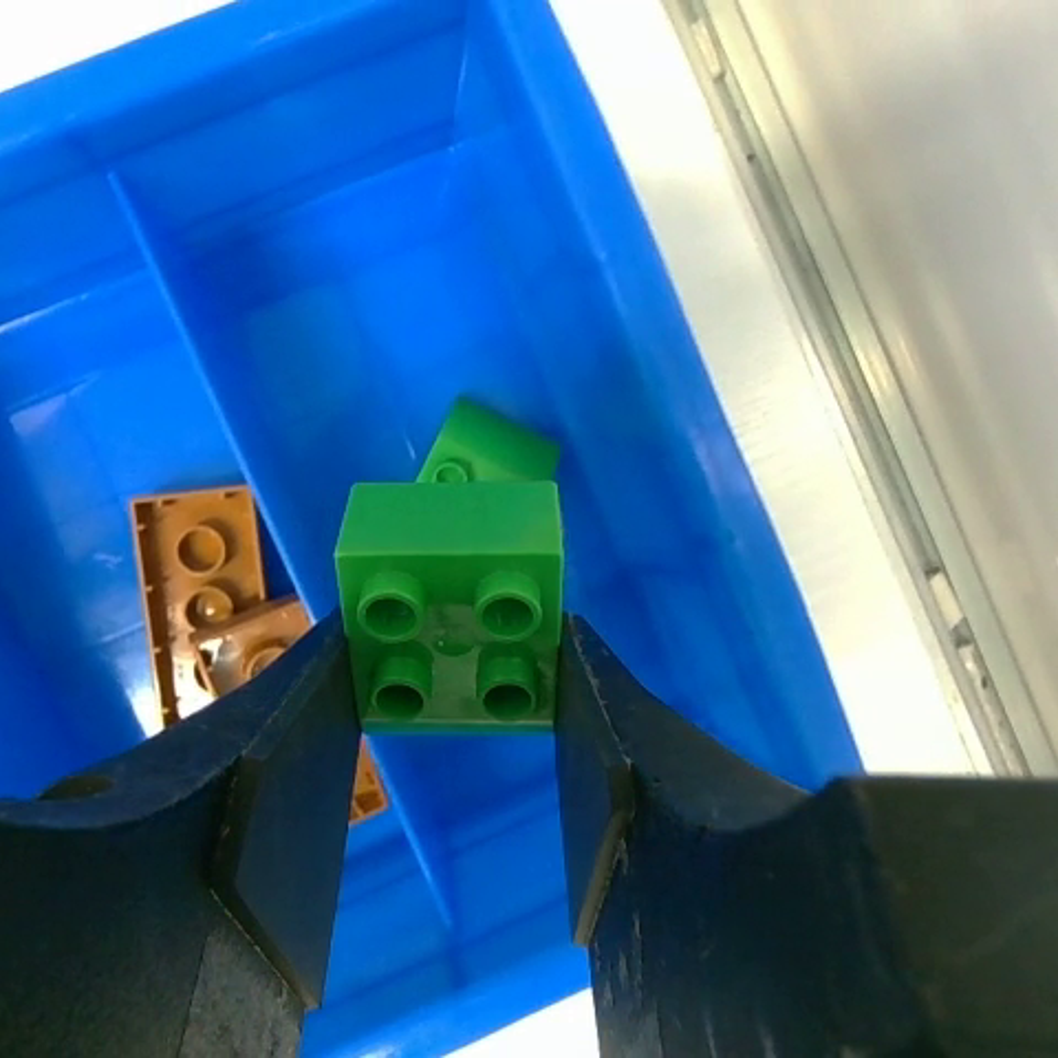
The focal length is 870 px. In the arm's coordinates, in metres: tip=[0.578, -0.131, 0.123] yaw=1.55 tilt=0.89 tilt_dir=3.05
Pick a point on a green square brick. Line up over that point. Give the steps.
Green square brick: at (450, 571)
Going straight down, the gripper lands at: (457, 633)
Gap right in the image ≈ -0.001 m
Gap up in the image ≈ 0.011 m
Image right, in the arm's axes = (cos(yaw), sin(yaw)) = (cos(1.55), sin(1.55)) = (0.021, 1.000)
Image up, in the arm's axes = (-sin(yaw), cos(yaw)) = (-1.000, 0.021)
Move = gap right · image right + gap up · image up = -0.001 · (0.021, 1.000) + 0.011 · (-1.000, 0.021) = (-0.011, -0.001) m
Target = tip + move = (0.578, -0.131) + (-0.011, -0.001) = (0.567, -0.132) m
Length of the move = √((-0.011)² + (-0.001)²) = 0.011 m
Already lined up (within 0.02 m)? 0.011 < 0.02, so yes
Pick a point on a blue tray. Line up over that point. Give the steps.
Blue tray: at (230, 252)
Going straight down, the gripper lands at: (457, 633)
Gap right in the image ≈ -0.059 m
Gap up in the image ≈ 0.094 m
Image right, in the arm's axes = (cos(yaw), sin(yaw)) = (cos(1.55), sin(1.55)) = (0.021, 1.000)
Image up, in the arm's axes = (-sin(yaw), cos(yaw)) = (-1.000, 0.021)
Move = gap right · image right + gap up · image up = -0.059 · (0.021, 1.000) + 0.094 · (-1.000, 0.021) = (-0.095, -0.057) m
Target = tip + move = (0.578, -0.131) + (-0.095, -0.057) = (0.483, -0.188) m
Length of the move = √((-0.095)² + (-0.057)²) = 0.111 m
Already lined up (within 0.02 m)? 0.111 ≥ 0.02, so no
